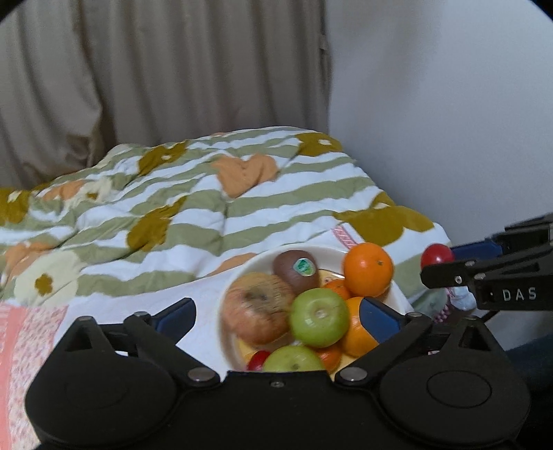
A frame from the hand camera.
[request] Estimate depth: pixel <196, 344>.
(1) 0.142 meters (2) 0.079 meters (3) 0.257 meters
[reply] 3
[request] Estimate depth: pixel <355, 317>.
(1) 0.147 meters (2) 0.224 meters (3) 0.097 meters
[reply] 2
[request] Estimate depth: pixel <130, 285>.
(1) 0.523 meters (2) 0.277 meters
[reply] 1
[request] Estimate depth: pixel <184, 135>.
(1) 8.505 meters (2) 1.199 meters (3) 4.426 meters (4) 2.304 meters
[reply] 2
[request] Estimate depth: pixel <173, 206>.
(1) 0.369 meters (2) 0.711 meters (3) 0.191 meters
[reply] 2
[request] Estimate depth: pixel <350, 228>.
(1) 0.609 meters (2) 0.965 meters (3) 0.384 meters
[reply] 3
